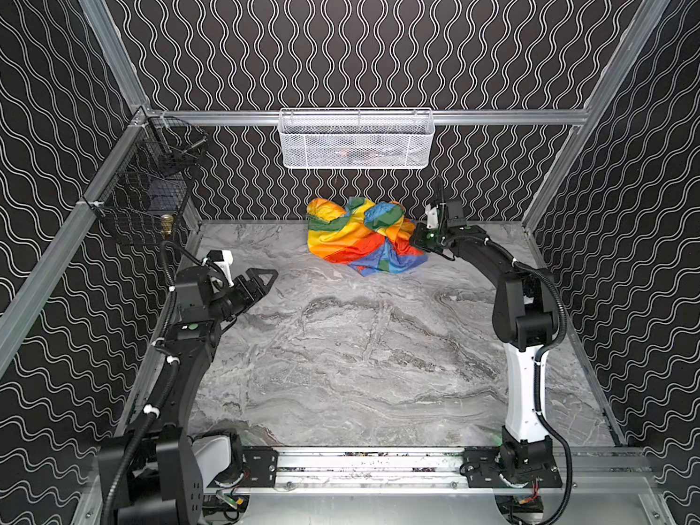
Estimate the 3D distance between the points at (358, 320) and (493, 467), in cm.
45.8
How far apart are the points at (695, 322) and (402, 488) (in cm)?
65.0
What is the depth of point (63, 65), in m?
0.685
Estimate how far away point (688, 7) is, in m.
0.689
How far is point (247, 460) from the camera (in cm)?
75.8
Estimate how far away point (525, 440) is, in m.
0.649
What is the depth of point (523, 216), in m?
1.249
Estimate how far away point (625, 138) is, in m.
0.837
